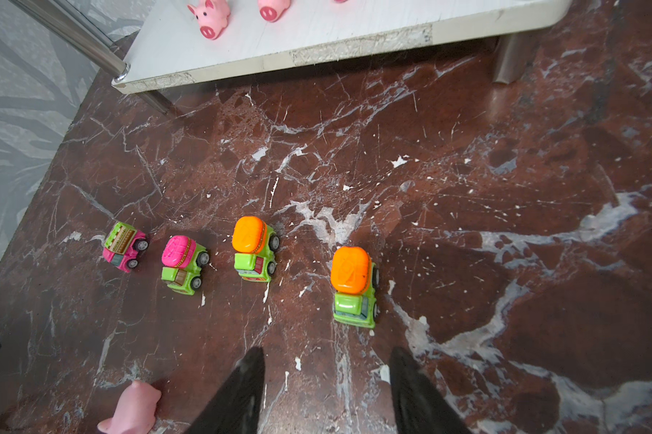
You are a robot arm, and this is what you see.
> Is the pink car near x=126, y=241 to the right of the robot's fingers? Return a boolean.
False
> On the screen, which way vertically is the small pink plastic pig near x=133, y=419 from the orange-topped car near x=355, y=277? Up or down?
down
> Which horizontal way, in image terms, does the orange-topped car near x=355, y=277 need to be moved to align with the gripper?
left
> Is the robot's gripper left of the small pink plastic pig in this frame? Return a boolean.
False
